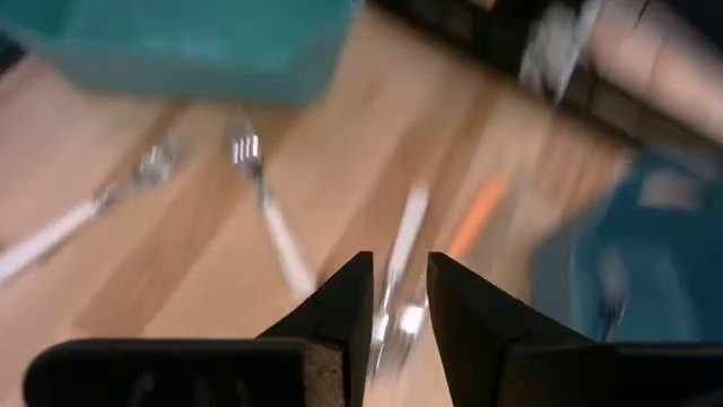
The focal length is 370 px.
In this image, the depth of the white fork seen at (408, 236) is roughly 319 millimeters.
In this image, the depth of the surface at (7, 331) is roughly 248 millimeters.
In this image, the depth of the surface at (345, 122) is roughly 347 millimeters.
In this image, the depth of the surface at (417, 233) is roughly 323 millimeters.
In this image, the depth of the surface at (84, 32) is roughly 331 millimeters.
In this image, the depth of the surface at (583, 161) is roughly 377 millimeters.
